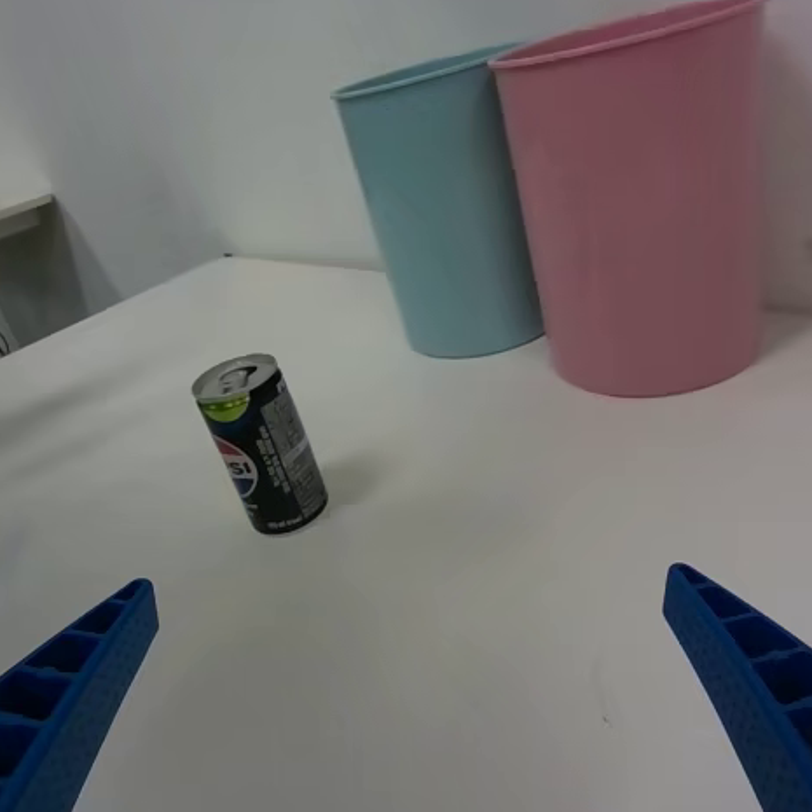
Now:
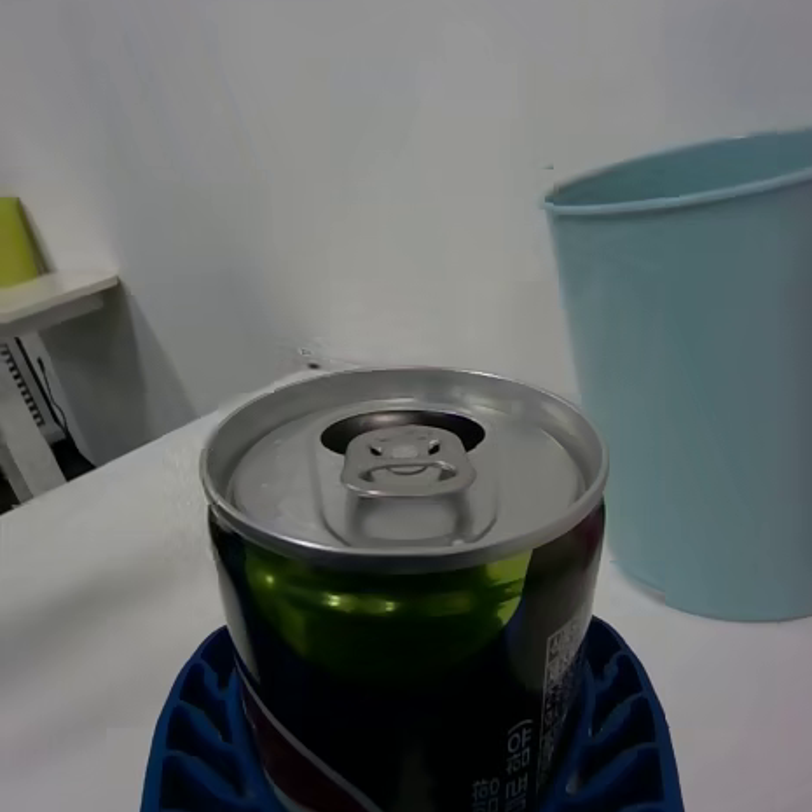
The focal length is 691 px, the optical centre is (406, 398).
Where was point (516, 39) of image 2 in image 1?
out of view
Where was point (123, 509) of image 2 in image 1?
[74, 356]
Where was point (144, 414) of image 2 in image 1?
hidden
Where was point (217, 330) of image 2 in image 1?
[146, 236]
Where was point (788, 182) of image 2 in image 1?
[443, 75]
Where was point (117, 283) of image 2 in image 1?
[52, 200]
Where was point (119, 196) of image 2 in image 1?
[49, 118]
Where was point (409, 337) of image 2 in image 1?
[295, 221]
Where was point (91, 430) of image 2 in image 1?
hidden
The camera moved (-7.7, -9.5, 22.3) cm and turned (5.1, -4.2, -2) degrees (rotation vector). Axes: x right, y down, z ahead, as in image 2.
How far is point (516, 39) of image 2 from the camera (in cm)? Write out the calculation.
Same point in image 1: out of view, so can't triangulate
Estimated depth: about 48.5 cm
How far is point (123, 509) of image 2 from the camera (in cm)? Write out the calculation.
Same point in image 1: (74, 356)
Lens distortion: small
Corrected for the turn = (74, 356) rotated by (-5.1, 4.2, 2) degrees = (135, 408)
Disparity in y = 408 - 509 = -101 px
Pixels from centre = 408 - 398 = 10 px
Depth = (focal length * move down - pixels from centre * move ahead) / disparity = (691 * (-9.5) - 10 * 22.3) / (-101) = (-6564.5 - 223) / (-101) = -6787.5 / (-101) = 67.2 cm
